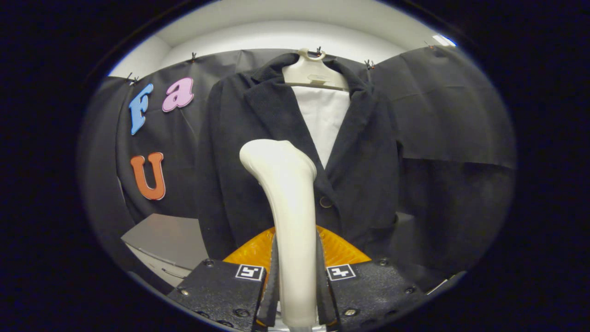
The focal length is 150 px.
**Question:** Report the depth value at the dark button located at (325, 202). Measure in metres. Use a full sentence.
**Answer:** The dark button located at (325, 202) has a depth from the camera of 0.221 meters.

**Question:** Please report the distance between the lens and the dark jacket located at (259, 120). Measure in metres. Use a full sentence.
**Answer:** The dark jacket located at (259, 120) is at a depth of 0.205 meters.

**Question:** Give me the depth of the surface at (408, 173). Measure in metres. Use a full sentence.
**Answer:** In camera coordinates, the surface at (408, 173) has a depth of 0.669 meters.

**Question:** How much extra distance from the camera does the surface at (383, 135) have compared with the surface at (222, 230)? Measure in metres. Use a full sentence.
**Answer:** The surface at (383, 135) is farther from the camera than the surface at (222, 230) by 0.037 meters.

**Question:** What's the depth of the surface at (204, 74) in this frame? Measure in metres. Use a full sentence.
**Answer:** In this image, the depth of the surface at (204, 74) is roughly 0.504 meters.

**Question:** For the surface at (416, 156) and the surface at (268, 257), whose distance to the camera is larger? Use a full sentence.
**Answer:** Of the surface at (416, 156) and the surface at (268, 257), the more distant from the viewpoint is the surface at (416, 156).

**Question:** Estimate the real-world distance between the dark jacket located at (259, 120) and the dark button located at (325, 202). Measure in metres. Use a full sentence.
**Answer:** Between the dark jacket located at (259, 120) and the dark button located at (325, 202), the distance is 0.171 meters.

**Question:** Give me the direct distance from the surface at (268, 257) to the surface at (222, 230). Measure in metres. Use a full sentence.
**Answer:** Measured in 3D, the distance from the surface at (268, 257) to the surface at (222, 230) is 0.175 meters.

